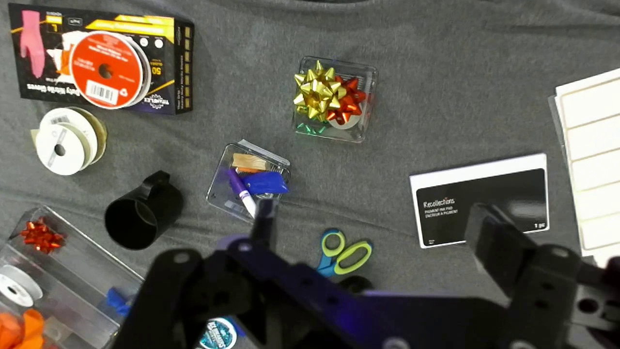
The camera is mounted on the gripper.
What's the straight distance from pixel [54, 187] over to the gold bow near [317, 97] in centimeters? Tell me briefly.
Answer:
Estimated: 50.8 cm.
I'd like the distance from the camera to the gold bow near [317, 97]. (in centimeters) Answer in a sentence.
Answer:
It's roughly 46.4 cm from the lens.
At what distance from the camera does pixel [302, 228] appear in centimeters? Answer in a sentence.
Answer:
It's 60.5 cm away.
